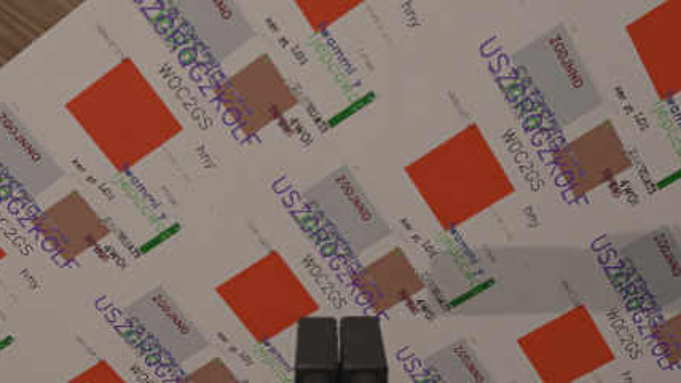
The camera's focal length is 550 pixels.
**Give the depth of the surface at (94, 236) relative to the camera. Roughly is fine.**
154 millimeters.

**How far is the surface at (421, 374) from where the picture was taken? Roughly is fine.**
172 millimeters.

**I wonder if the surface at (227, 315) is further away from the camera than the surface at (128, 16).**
Yes.

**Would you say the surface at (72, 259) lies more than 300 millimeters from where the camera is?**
No.

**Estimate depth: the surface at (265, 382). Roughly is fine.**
171 millimeters.

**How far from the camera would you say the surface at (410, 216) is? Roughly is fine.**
156 millimeters.

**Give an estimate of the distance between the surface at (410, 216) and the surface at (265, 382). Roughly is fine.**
70 millimeters.

